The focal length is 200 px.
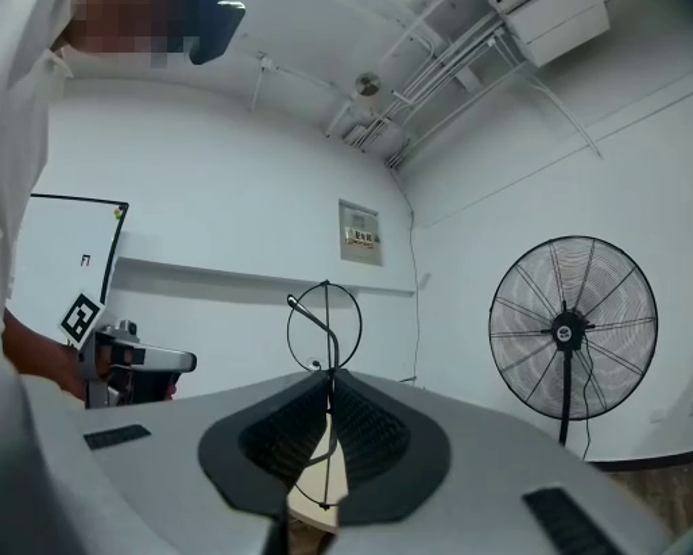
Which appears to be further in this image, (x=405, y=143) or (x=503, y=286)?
(x=405, y=143)

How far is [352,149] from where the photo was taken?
2.080m

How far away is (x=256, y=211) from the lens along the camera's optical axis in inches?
50.73

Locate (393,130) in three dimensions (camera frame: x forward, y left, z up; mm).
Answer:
(1928, -530, 1616)

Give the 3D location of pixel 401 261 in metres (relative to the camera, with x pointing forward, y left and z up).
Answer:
(2.000, -0.547, 0.161)

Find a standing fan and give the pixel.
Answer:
[573,327]

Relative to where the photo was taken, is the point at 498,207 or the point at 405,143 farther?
the point at 405,143

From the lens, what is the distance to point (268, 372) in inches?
48.74

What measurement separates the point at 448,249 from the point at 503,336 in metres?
1.149

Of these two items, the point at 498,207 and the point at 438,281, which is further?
the point at 438,281

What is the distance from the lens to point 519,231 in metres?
1.315

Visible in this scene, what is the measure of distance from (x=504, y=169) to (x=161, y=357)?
7.379ft

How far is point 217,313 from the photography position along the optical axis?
1153 mm

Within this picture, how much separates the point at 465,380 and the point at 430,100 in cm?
281.4

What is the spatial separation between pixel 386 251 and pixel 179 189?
5.688 ft

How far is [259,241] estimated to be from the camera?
1.253 m

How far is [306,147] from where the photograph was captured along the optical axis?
170.2cm

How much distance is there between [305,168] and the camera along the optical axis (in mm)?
1625
